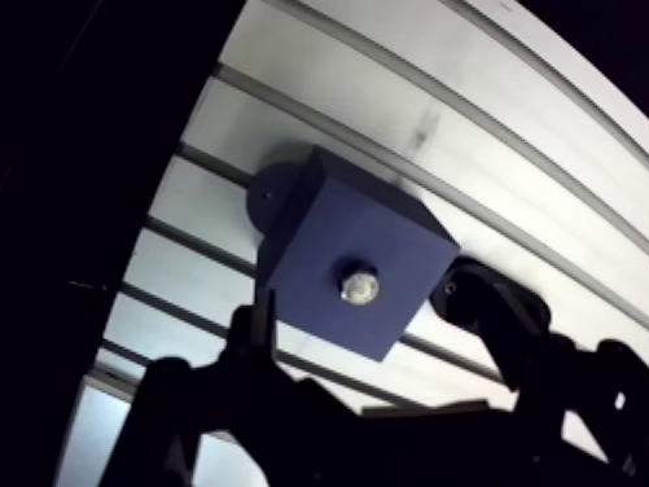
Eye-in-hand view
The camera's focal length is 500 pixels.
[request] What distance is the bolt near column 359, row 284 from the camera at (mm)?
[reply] ~230 mm
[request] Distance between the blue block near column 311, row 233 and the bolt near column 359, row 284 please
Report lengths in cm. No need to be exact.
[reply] ~3 cm
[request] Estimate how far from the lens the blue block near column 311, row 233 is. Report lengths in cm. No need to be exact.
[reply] ~22 cm
